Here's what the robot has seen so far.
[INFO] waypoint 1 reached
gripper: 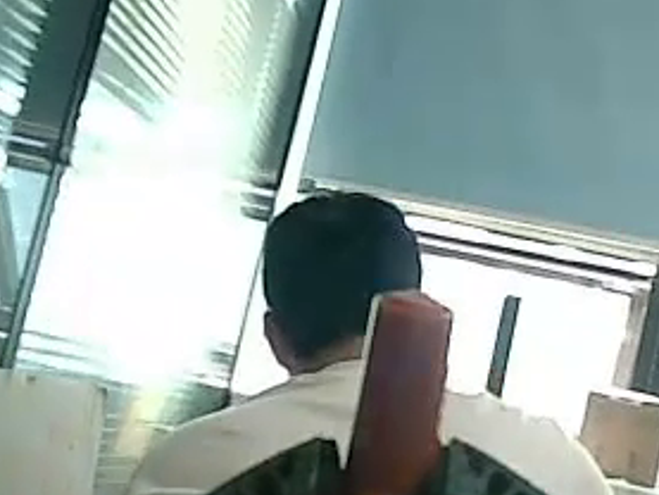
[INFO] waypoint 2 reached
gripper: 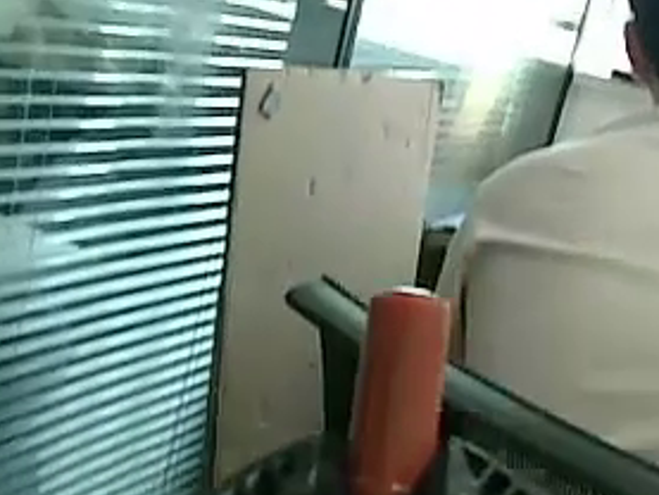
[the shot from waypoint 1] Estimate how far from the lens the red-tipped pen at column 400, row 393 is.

Approximately 0.13m.

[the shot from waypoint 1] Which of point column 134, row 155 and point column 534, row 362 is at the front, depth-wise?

Point column 134, row 155.

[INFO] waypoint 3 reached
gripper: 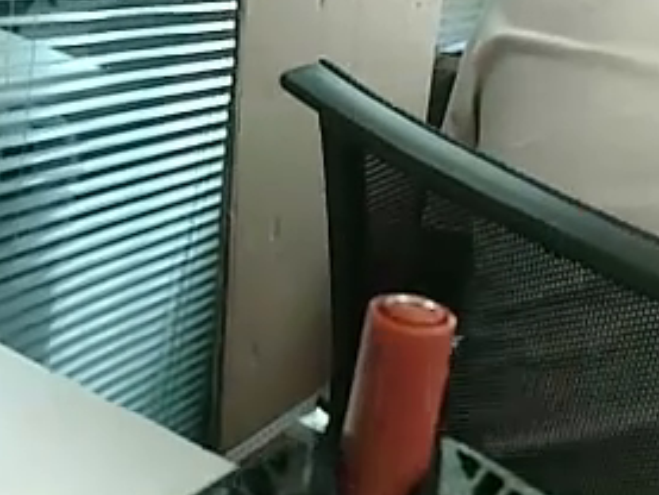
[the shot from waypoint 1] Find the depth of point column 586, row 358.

Approximately 2.00m.

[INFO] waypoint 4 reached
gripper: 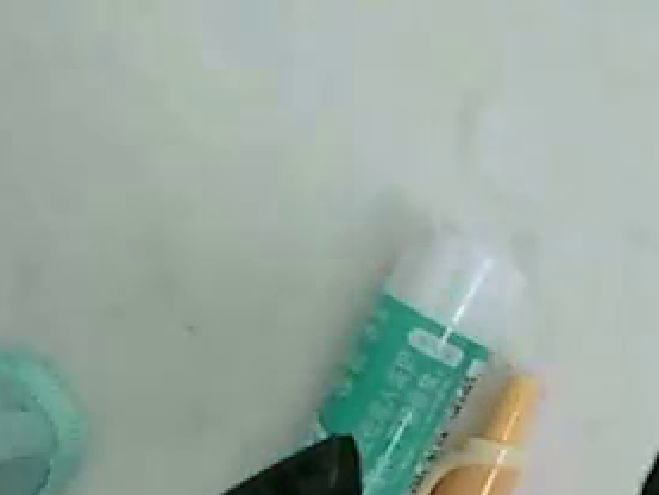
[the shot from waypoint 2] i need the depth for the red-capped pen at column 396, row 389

Approximately 0.13m.

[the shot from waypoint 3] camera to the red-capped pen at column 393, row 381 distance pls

Approximately 0.13m.

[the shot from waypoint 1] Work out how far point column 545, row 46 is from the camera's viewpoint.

Approximately 2.03m.

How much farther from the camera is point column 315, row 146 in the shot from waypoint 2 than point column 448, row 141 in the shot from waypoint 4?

0.99m.

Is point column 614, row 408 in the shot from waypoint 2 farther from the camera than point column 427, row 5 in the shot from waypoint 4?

Yes.

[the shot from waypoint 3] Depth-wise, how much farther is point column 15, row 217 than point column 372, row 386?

Approximately 0.93m.

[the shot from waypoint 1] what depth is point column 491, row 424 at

Approximately 0.86m.

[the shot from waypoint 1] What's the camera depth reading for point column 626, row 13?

Approximately 2.00m.

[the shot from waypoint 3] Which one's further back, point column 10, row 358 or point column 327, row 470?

Point column 10, row 358.

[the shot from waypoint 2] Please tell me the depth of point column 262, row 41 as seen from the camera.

Approximately 1.23m.

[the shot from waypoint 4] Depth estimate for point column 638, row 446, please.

Approximately 0.17m.

